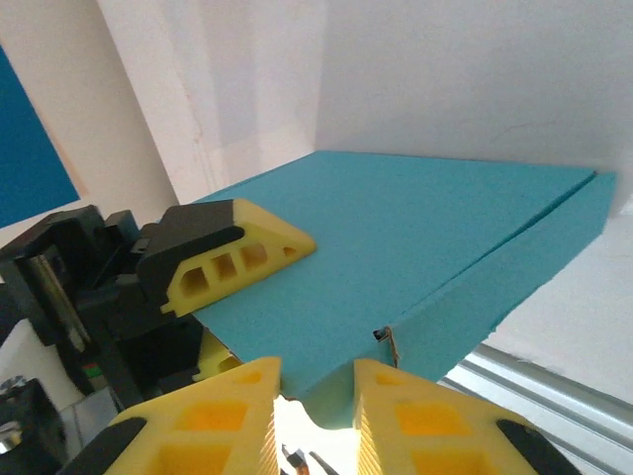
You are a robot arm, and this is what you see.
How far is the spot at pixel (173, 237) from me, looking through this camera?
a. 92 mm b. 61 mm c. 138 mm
c
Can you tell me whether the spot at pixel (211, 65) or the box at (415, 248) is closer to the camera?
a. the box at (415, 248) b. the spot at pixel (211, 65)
a
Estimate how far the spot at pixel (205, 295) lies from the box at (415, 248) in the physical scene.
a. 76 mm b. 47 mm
a
